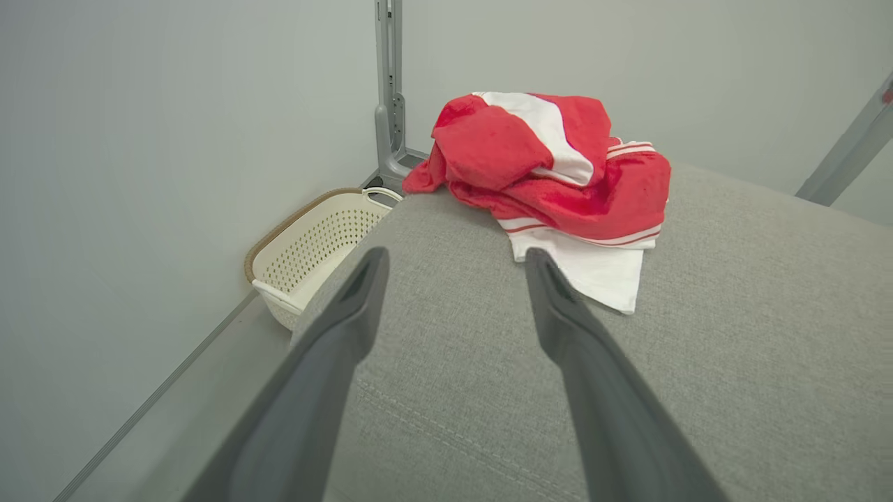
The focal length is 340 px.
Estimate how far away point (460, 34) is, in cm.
79.5
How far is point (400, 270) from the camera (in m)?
0.304
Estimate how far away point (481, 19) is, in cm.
75.7
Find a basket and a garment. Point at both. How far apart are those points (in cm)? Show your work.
Basket: pixel (314, 238), depth ≈ 69.7 cm
Garment: pixel (551, 175), depth ≈ 30.1 cm
Difference across the image ≈ 36.6 cm
Depth difference = 69.7 − 30.1 = 39.6 cm
Straight-line distance = √(difference across the image² + depth difference²) = √(36.6² + 39.6²) = 53.9 cm
